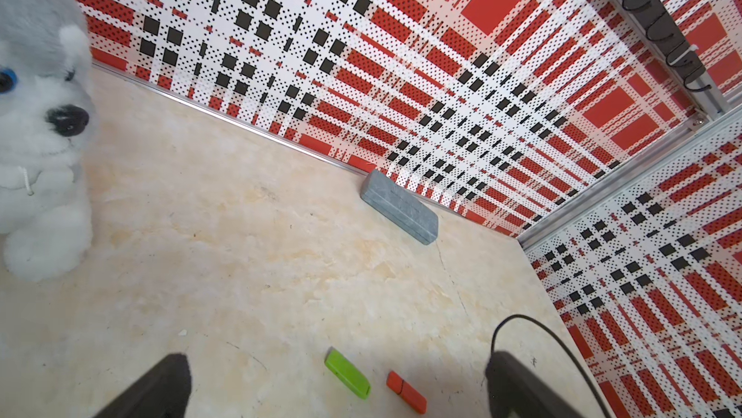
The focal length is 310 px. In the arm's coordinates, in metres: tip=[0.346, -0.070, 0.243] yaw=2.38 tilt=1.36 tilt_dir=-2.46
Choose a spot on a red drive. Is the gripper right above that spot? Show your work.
Red drive: pixel (406, 392)
Spot straight below the gripper: below the image
Offset right in the image ≈ 0.231 m
Offset up in the image ≈ 0.097 m
Image right, in the arm's axes = (cos(yaw), sin(yaw)) = (cos(2.38), sin(2.38)) = (-0.724, 0.690)
Image up, in the arm's axes = (-sin(yaw), cos(yaw)) = (-0.690, -0.724)
Move = offset right × image right + offset up × image up = 0.231 × (-0.724, 0.690) + 0.097 × (-0.690, -0.724) = (-0.234, 0.089) m
New position = tip + move = (0.346, -0.070) + (-0.234, 0.089) = (0.112, 0.019) m
Distance to move = √((-0.234)² + 0.089²) = 0.250 m
Lined up (within 0.02 m)? 0.250 ≥ 0.02, so no
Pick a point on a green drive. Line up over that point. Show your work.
Green drive: pixel (347, 373)
Spot straight below the gripper: below the image
Offset right in the image ≈ 0.147 m
Offset up in the image ≈ 0.100 m
Image right, in the arm's axes = (cos(yaw), sin(yaw)) = (cos(2.38), sin(2.38)) = (-0.724, 0.690)
Image up, in the arm's axes = (-sin(yaw), cos(yaw)) = (-0.690, -0.724)
Move = offset right × image right + offset up × image up = 0.147 × (-0.724, 0.690) + 0.100 × (-0.690, -0.724) = (-0.175, 0.029) m
New position = tip + move = (0.346, -0.070) + (-0.175, 0.029) = (0.171, -0.041) m
Distance to move = √((-0.175)² + 0.029²) = 0.177 m
Lined up before the move (within 0.02 m)? 0.177 ≥ 0.02, so no
